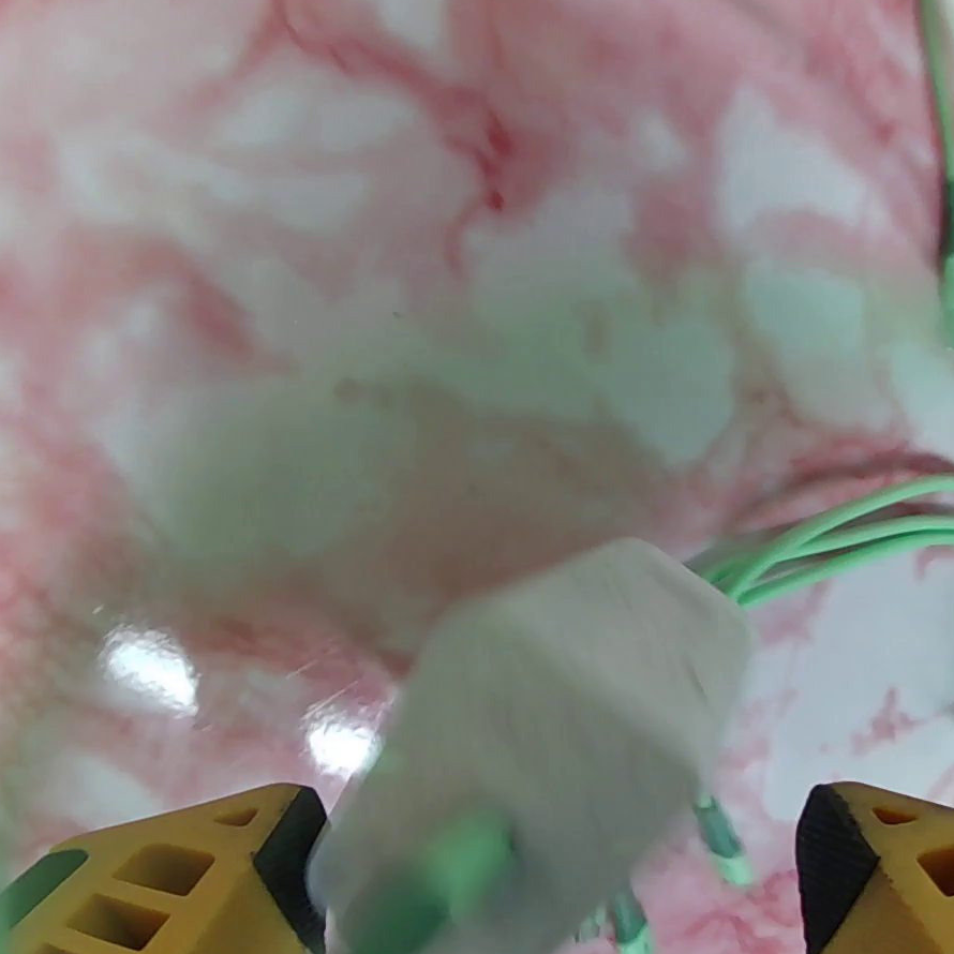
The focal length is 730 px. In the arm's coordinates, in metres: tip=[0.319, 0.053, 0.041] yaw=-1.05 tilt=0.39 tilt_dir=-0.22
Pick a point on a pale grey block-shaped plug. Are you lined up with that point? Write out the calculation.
Pale grey block-shaped plug: pixel (561, 713)
Going straight down, the gripper lands at: (522, 802)
Offset right in the image ≈ 0.000 m
Offset up in the image ≈ 0.023 m
Image right, in the arm's axes = (cos(yaw), sin(yaw)) = (cos(-1.05), sin(-1.05)) = (0.498, -0.867)
Image up, in the arm's axes = (-sin(yaw), cos(yaw)) = (0.867, 0.498)
Move = offset right × image right + offset up × image up = 0.000 × (0.498, -0.867) + 0.023 × (0.867, 0.498) = (0.020, 0.011) m
Target = tip + move = (0.319, 0.053) + (0.020, 0.011) = (0.339, 0.064) m
Length of the move = √(0.020² + 0.011²) = 0.023 m
Lined up (within 0.02 m)? 0.023 ≥ 0.02, so no
